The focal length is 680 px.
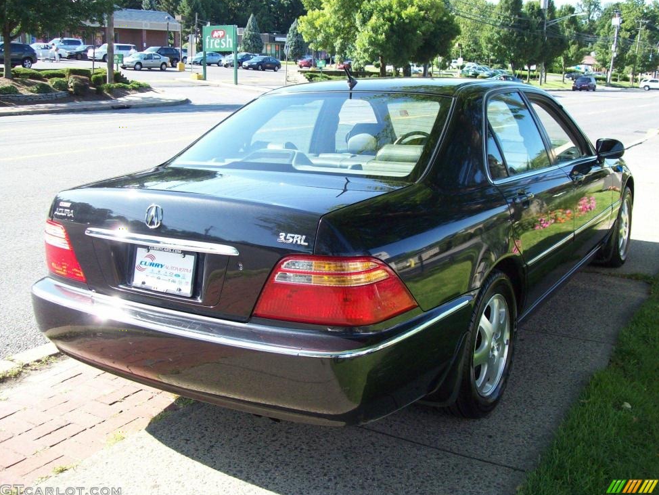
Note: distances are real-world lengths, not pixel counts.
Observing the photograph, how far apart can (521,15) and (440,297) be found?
215 feet

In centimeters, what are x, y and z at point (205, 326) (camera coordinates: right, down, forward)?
(-48, 31, 264)

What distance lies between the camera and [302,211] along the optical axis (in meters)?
2.60

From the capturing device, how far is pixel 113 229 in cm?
288

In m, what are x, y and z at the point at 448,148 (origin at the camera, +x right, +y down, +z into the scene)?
(0.57, -0.47, 3.24)

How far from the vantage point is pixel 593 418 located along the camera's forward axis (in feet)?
10.8

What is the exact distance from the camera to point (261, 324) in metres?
2.57

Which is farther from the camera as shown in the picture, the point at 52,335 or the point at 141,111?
the point at 141,111

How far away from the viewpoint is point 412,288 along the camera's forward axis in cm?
266

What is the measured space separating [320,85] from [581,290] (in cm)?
283

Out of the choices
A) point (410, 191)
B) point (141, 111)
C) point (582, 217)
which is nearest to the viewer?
point (410, 191)

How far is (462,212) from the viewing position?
306 centimetres

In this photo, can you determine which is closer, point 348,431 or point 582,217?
point 348,431

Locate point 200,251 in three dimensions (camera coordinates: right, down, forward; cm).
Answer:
(-50, 2, 265)

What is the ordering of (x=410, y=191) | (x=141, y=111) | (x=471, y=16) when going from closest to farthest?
(x=410, y=191) < (x=141, y=111) < (x=471, y=16)

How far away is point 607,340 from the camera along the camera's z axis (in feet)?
14.5

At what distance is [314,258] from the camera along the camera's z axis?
97.7 inches

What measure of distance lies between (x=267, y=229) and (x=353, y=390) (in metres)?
0.67

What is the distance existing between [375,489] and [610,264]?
4130 mm

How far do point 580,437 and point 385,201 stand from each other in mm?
1438

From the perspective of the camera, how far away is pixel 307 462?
118 inches

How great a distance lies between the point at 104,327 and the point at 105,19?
3218cm

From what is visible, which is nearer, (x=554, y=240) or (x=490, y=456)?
(x=490, y=456)
